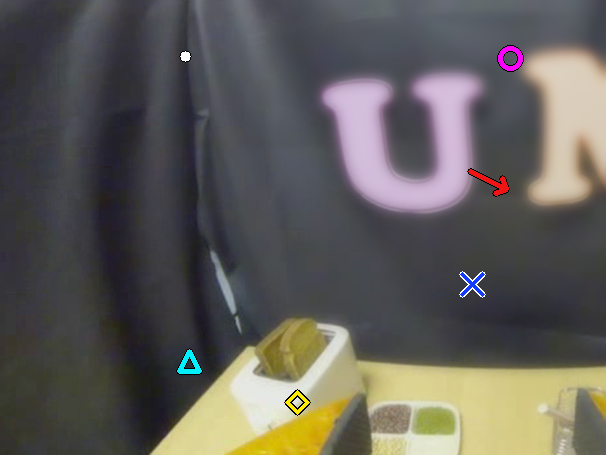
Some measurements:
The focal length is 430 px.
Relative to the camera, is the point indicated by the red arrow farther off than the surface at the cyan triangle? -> Nope.
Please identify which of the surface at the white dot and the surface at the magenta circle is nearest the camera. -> surface at the magenta circle
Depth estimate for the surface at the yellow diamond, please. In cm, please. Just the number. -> 51.1
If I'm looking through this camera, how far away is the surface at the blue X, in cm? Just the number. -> 76.6
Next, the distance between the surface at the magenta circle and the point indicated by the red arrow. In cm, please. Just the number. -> 26.5
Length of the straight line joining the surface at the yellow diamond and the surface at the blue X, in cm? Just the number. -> 44.6
